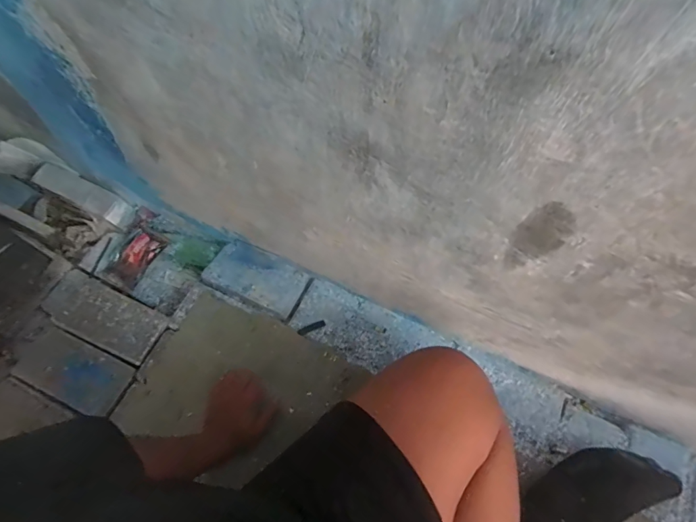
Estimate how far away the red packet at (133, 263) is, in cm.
89.6
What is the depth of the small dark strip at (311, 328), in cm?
79.4
